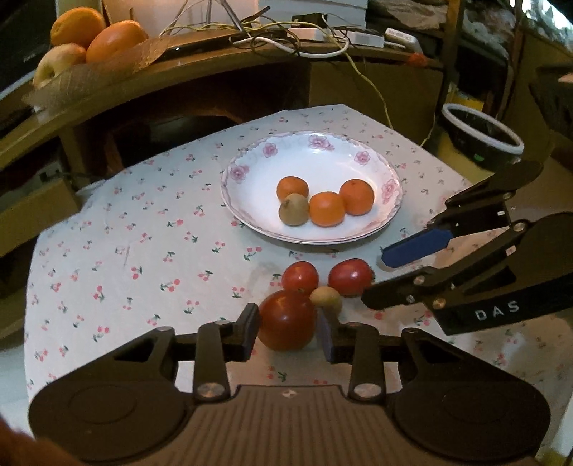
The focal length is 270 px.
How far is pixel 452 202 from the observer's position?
0.167 metres

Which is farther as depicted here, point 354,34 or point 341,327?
point 354,34

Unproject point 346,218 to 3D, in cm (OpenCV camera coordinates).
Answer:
(5.6, -2.9, 25.3)

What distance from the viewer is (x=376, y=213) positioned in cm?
24.8

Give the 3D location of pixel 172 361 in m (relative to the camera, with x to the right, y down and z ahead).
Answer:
(-0.039, 0.038, 0.078)

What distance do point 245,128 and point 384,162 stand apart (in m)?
0.223

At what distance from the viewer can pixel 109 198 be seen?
28.5 centimetres

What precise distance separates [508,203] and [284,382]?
0.182 meters

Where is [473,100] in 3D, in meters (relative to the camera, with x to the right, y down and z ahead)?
(0.788, -0.634, 0.802)

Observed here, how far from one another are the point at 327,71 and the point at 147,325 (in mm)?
471

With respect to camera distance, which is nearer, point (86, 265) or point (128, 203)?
point (86, 265)

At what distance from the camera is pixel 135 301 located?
200 millimetres

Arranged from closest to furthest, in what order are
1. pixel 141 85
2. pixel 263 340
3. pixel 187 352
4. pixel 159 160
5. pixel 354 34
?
1. pixel 187 352
2. pixel 263 340
3. pixel 141 85
4. pixel 159 160
5. pixel 354 34

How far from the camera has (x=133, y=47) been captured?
0.662ft

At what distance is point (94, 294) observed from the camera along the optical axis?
7.89 inches

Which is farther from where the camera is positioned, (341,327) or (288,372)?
(288,372)

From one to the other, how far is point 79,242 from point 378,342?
31.5 cm

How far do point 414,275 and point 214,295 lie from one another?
151mm

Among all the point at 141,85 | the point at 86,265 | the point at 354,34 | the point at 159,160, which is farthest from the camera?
the point at 354,34

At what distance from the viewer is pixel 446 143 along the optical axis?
22.69 inches

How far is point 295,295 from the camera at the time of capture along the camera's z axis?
0.164 metres

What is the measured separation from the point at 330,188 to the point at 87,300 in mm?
275

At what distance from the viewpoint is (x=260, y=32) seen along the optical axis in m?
0.390
